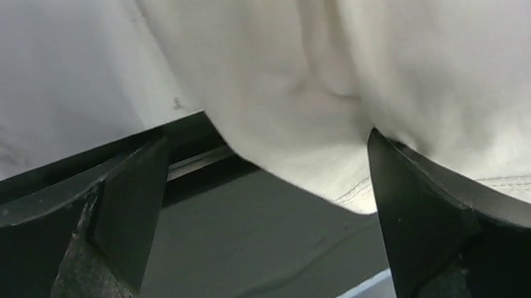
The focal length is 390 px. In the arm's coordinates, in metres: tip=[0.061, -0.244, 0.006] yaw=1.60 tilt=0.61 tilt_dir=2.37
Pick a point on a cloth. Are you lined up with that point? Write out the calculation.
Cloth: at (330, 0)
Going straight down, the gripper lands at: (265, 144)
Gap right in the image ≈ 0.018 m
Gap up in the image ≈ 0.056 m
Image right, in the arm's axes = (cos(yaw), sin(yaw)) = (cos(1.60), sin(1.60)) = (-0.029, 1.000)
Image up, in the arm's axes = (-sin(yaw), cos(yaw)) = (-1.000, -0.029)
Move = gap right * image right + gap up * image up = 0.018 * (-0.029, 1.000) + 0.056 * (-1.000, -0.029) = (-0.057, 0.016) m
New position = tip + move = (0.061, -0.244) + (-0.057, 0.016) = (0.004, -0.228) m
Distance to move = sqrt((-0.057)^2 + 0.016^2) = 0.059 m
Lined up (within 0.02 m)? 0.059 >= 0.02, so no
